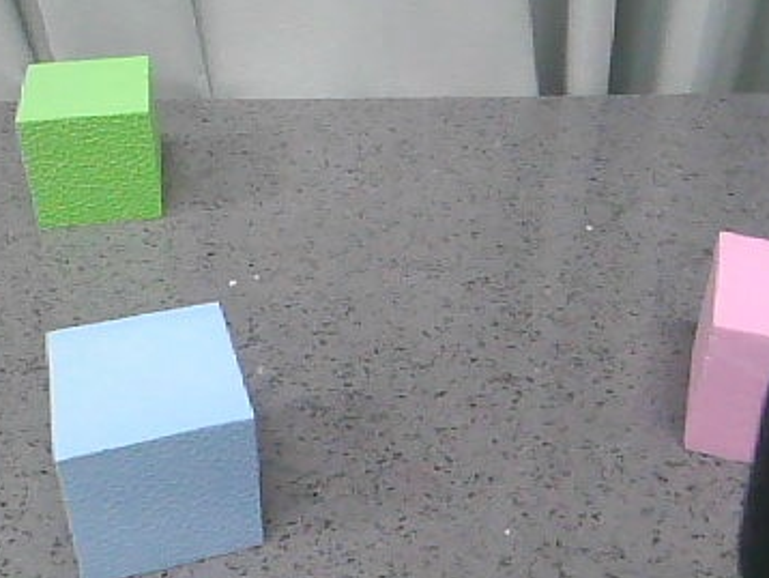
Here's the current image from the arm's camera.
If the camera faces along -z, as in OpenGL, which would have the smaller z coordinate, the green cube at pixel <86, 119> or the smooth blue block at pixel <155, 437>?
(A) the green cube
(B) the smooth blue block
Answer:
(A) the green cube
If the smooth blue block at pixel <155, 437> were pushed directly away from the centre of the photo, which way would it move in the image, right or left?
(A) right
(B) left
Answer:
(B) left
Stitching this image onto the right end of a panorama, would the smooth blue block at pixel <155, 437> sit nearer the stitch line than the far edge?
(A) no
(B) yes
Answer:
(B) yes
Suppose a depth sensor read the green cube at pixel <86, 119> as exactly as far away as the smooth blue block at pixel <155, 437>, and the reading for the smooth blue block at pixel <155, 437> was accurate. Was the reading for the green cube at pixel <86, 119> too high or too low?
(A) too low
(B) too high
Answer:
(A) too low
Treating the image as a 2D array with row 0 at the bottom, is the smooth blue block at pixel <155, 437> in a higher-numbered row than the green cube at pixel <86, 119>?
(A) yes
(B) no
Answer:
(B) no
